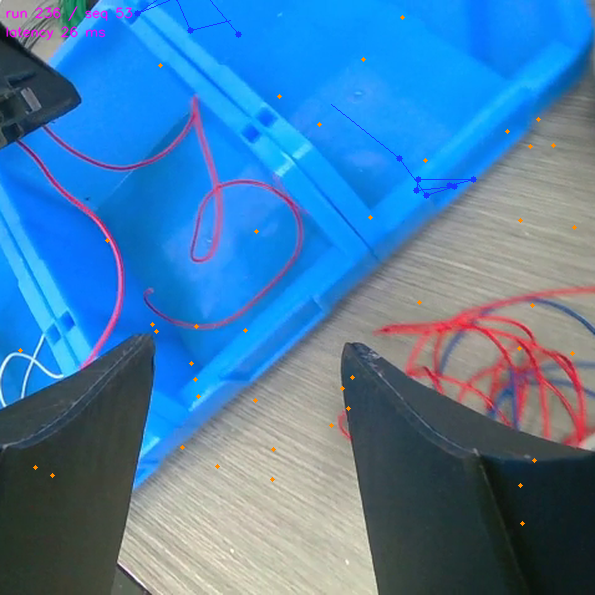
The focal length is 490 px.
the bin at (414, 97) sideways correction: Right 4.3 inches
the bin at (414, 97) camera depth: 12.9 inches
